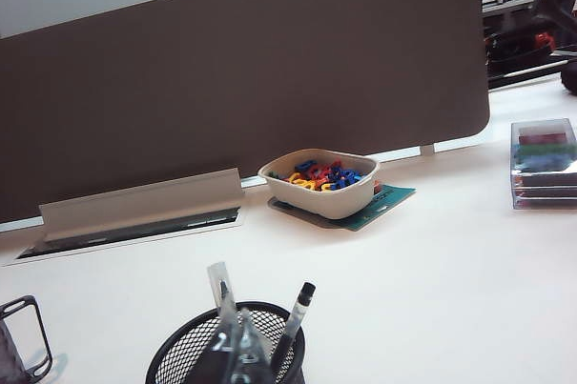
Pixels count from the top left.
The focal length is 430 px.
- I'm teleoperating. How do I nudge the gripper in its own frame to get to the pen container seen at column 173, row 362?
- 55 mm left / 160 mm down / 93 mm forward.
